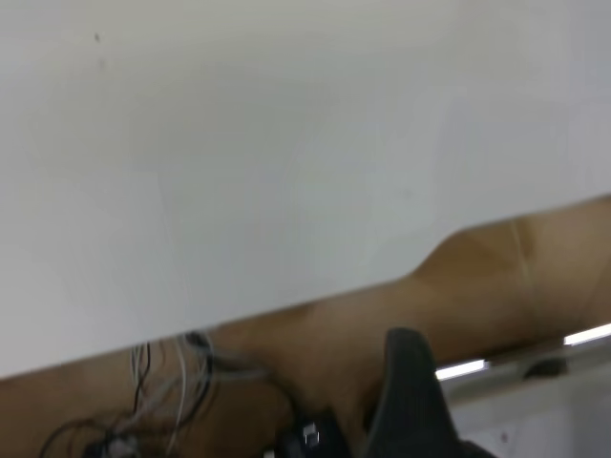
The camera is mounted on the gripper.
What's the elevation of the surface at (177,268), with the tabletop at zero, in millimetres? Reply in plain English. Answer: Its height is 0 mm.
